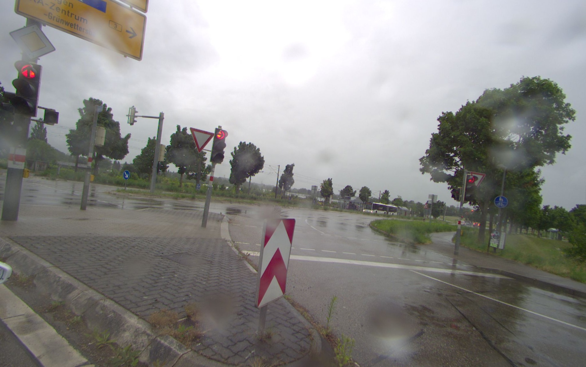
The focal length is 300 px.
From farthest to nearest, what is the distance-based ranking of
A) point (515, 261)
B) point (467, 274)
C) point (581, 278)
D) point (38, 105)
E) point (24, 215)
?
point (515, 261)
point (581, 278)
point (467, 274)
point (24, 215)
point (38, 105)

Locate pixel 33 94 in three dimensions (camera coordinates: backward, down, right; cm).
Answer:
(-671, -208, -581)

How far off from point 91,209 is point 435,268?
11.6 meters

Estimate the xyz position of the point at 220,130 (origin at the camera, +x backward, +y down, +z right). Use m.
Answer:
(-10.08, -1.98, -2.49)

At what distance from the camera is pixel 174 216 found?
11940mm

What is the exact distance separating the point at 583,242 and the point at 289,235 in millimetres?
18015

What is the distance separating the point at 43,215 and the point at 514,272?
14435mm

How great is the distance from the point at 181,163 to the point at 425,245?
36.0 meters

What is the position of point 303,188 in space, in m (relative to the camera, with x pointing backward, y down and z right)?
(-2.85, -0.03, 0.09)

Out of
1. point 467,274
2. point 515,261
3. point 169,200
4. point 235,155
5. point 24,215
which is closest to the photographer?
point 24,215

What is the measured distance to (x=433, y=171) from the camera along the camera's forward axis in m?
20.5

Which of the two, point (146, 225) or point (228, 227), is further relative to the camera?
point (228, 227)

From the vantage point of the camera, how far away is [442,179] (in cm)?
2061

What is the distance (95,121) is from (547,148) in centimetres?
4313

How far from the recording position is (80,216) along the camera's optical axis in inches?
344

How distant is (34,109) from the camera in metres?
6.61

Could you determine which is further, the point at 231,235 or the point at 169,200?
the point at 169,200

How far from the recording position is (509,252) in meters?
17.1

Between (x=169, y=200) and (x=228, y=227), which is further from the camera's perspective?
(x=169, y=200)

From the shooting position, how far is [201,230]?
31.8ft

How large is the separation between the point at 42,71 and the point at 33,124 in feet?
3.97

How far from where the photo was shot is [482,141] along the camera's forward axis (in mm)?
18054

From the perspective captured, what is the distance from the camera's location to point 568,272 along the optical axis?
11138mm
